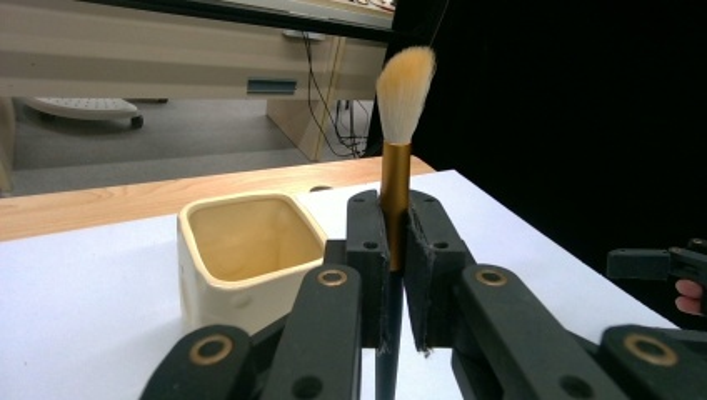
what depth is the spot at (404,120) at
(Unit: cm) 9 cm
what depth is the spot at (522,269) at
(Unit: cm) 44 cm
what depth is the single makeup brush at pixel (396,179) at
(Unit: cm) 9 cm
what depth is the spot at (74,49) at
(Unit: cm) 105 cm
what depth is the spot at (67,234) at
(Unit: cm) 32 cm
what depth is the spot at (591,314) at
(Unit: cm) 40 cm
